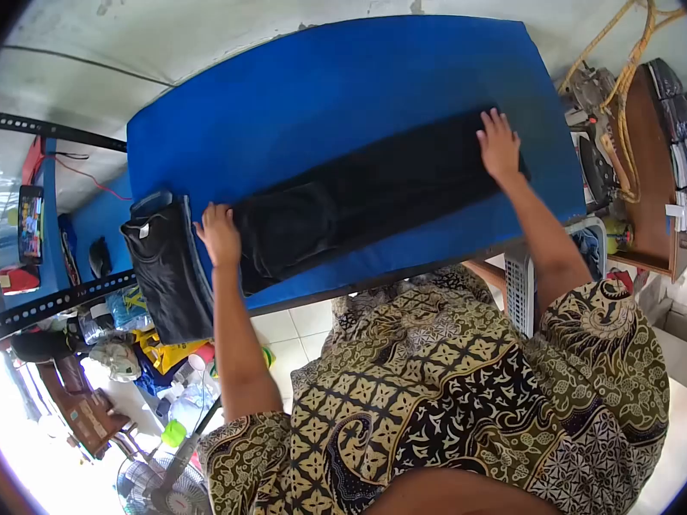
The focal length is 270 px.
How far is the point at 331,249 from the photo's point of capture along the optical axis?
1.620 feet

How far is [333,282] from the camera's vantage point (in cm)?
54.0

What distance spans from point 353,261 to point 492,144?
0.365 metres

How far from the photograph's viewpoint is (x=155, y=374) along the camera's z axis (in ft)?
4.034

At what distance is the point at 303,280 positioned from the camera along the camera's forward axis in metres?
0.532

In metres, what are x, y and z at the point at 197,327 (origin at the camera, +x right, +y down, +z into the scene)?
(-0.344, 0.167, 0.538)

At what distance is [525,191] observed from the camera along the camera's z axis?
371 millimetres

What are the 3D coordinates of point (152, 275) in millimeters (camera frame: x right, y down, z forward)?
(-446, 47, 497)

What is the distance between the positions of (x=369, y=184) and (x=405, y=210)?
8.3 centimetres

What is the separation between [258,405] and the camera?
29.7cm

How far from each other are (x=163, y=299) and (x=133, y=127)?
0.493 m

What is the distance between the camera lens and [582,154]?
47.8 centimetres

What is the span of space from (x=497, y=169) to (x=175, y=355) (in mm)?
1679

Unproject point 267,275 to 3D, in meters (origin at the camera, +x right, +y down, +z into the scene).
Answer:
(-0.151, 0.037, 0.507)

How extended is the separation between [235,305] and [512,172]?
0.541 meters

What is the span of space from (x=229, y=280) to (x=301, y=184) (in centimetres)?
21.5

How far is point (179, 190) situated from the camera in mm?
524

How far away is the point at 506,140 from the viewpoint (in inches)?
16.08
